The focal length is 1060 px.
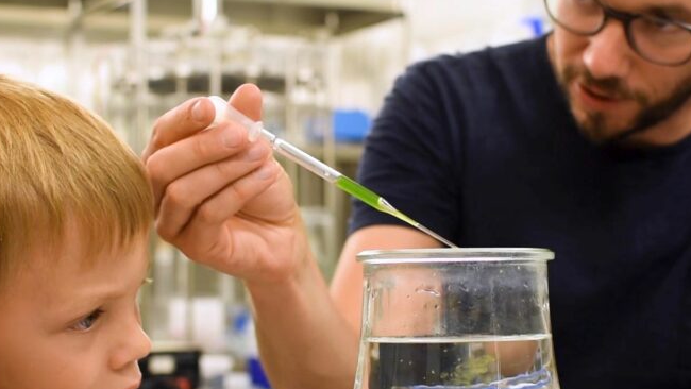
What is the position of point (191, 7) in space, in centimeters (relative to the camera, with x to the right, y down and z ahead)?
(-57, -69, 393)

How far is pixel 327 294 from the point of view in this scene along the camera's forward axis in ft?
3.62

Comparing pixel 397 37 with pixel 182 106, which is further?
pixel 397 37

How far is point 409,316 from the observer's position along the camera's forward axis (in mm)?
629

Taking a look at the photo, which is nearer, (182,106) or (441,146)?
(182,106)

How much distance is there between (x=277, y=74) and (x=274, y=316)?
2.50 m

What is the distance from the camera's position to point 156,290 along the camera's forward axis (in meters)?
3.59

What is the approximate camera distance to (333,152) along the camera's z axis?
372 cm

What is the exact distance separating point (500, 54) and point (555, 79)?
9 cm

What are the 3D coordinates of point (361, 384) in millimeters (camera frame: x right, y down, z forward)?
(10, 118, 663)

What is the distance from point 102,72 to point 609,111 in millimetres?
2821

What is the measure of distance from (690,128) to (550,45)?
210mm

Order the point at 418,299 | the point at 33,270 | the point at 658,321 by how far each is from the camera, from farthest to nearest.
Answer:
the point at 658,321, the point at 33,270, the point at 418,299

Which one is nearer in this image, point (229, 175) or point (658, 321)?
point (229, 175)

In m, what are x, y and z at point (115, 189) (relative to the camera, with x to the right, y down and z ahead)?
(-0.18, 0.00, 0.84)

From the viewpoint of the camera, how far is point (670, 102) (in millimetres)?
1248

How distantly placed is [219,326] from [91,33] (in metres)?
1.46

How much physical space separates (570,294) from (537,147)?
19 cm

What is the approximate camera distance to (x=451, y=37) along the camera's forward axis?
4.35m

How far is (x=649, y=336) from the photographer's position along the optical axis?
1.27m

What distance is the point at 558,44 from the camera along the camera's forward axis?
128cm

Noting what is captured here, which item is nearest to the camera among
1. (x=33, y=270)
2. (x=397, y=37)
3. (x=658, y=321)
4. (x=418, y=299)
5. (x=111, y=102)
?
(x=418, y=299)

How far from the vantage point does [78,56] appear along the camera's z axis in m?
3.94
